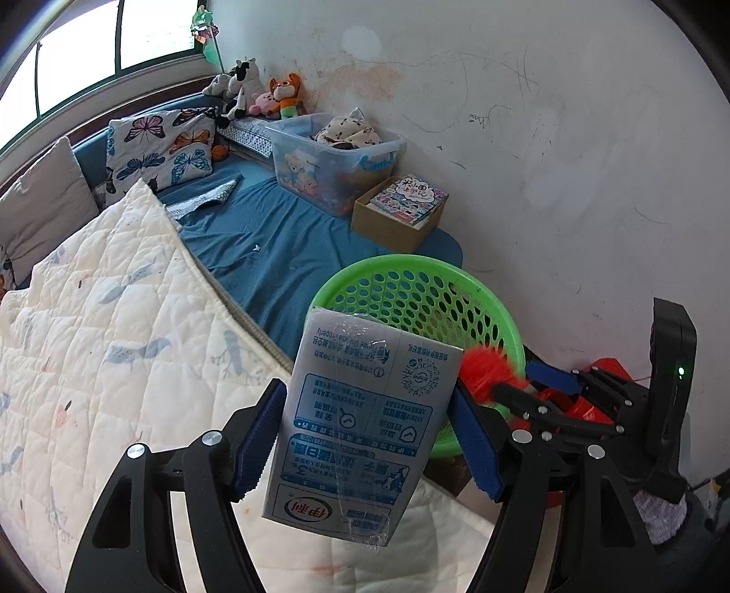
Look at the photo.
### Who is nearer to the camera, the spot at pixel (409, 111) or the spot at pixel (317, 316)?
the spot at pixel (317, 316)

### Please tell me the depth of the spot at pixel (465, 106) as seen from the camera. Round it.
63cm

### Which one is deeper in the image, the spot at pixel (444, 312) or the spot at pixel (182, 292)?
the spot at pixel (444, 312)

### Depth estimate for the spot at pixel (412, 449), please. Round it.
10cm

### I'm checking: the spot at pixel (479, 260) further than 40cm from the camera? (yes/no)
yes

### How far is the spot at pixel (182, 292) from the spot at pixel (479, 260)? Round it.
90cm

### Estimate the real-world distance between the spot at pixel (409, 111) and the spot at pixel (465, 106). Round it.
20cm

